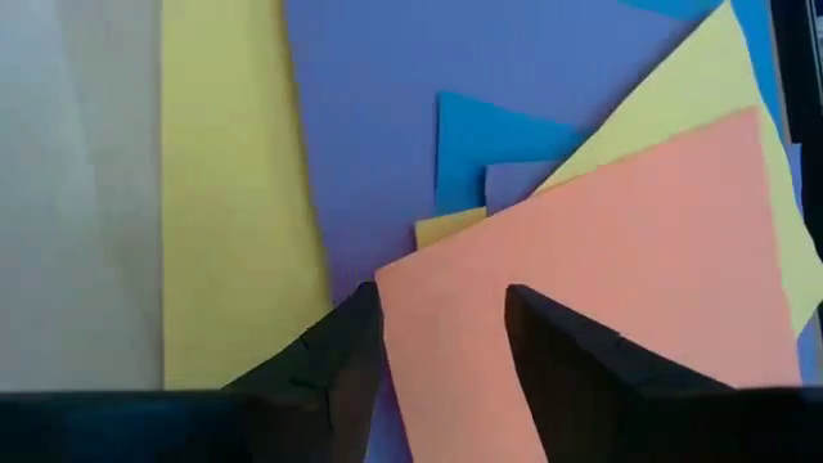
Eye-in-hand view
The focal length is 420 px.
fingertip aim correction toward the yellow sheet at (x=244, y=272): left 5.5cm, then up 0.6cm
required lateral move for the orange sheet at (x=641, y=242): right
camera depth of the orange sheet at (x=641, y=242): 19.7cm
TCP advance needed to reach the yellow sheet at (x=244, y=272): 0.7cm
